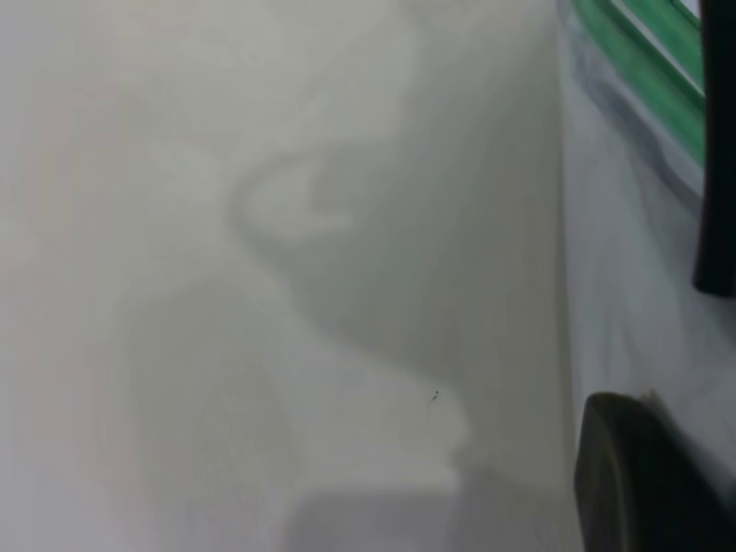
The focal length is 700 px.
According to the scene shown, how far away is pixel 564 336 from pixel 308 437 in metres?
0.103

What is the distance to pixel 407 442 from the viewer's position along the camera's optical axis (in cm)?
25.6

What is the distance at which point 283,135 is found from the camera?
0.305 meters

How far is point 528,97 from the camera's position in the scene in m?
0.308

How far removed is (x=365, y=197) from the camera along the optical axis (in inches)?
11.54

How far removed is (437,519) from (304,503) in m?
0.047

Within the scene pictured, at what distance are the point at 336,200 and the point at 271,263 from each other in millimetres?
38

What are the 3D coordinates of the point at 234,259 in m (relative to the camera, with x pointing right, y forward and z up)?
(-0.057, 0.285, 0.010)

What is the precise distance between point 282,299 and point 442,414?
7.7cm

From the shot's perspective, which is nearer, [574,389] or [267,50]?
[574,389]

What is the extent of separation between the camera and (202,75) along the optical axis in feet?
1.040

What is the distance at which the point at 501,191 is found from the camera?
0.292m

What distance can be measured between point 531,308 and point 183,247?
14.1cm

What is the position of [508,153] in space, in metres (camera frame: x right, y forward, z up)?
(0.056, 0.298, 0.055)

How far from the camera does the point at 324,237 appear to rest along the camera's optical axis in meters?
0.287

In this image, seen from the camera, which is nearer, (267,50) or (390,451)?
(390,451)

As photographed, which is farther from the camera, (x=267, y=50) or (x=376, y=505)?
(x=267, y=50)

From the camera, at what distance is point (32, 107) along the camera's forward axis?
31.2cm

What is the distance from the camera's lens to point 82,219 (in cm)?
29.3

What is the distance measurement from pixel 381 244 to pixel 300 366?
5.9 centimetres

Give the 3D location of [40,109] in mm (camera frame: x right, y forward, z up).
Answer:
(-147, 312, 77)
